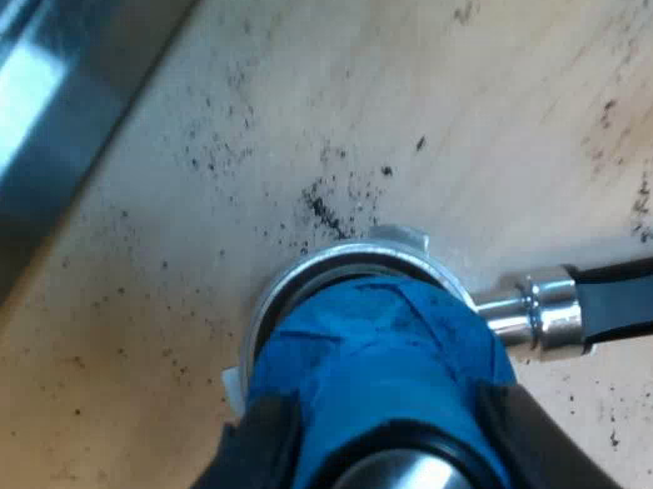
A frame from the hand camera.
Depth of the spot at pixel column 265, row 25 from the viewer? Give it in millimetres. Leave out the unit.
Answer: 231
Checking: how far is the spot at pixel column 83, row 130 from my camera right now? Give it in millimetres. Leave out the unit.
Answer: 191
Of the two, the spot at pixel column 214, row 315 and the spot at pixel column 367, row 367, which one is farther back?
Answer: spot at pixel column 214, row 315
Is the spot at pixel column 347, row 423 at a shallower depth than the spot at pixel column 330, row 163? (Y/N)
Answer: Y
